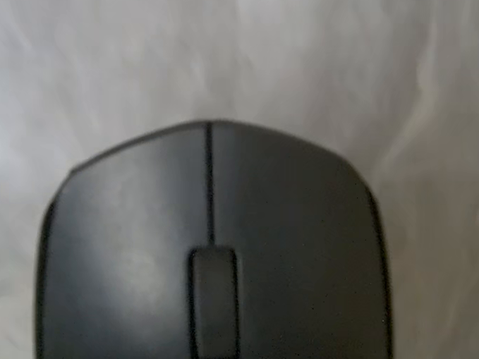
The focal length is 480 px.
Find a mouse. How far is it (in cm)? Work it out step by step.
Pixel: (214, 296)
Edge pixels: (35, 337), (391, 337)
Size in the image = 391 - 35 = 356 px
Physical size ≈ 5.6 cm
Depth = focal length · physical size / size in the image = 480 · 5.6 / 356 = 7.6 cm
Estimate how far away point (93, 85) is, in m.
0.12
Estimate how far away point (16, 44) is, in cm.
12.1
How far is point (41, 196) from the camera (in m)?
0.13
